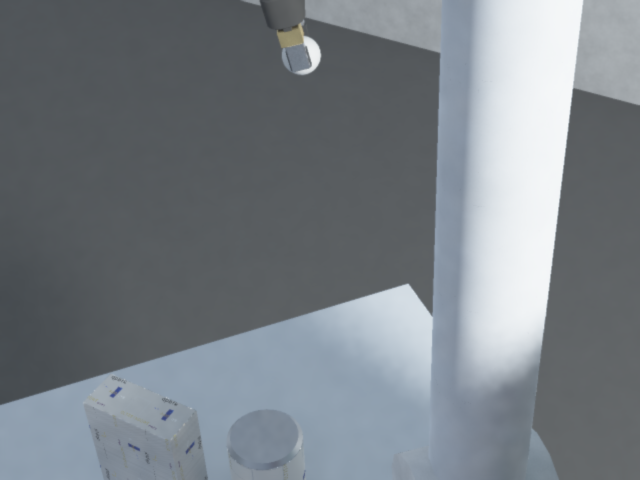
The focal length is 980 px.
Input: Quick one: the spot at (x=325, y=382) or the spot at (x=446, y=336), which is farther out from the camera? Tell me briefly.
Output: the spot at (x=325, y=382)
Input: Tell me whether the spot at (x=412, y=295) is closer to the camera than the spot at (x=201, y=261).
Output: yes
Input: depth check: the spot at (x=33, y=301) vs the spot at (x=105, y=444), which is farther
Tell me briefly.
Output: The spot at (x=33, y=301), by depth.
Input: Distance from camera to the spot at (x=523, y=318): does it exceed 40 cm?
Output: yes
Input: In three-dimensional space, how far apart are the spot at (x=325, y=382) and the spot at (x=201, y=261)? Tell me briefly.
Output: Approximately 153.3 cm.
